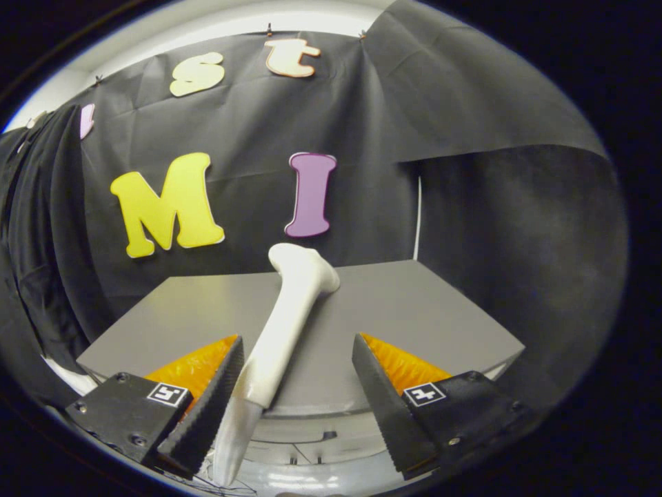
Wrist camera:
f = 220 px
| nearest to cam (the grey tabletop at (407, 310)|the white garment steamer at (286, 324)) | the white garment steamer |
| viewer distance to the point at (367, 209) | 26.6 inches |
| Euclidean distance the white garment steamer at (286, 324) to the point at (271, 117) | 25.3 inches |
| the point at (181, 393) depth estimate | 2.1 inches |
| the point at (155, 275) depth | 21.5 inches |
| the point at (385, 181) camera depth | 25.2 inches |
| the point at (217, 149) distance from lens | 20.3 inches |
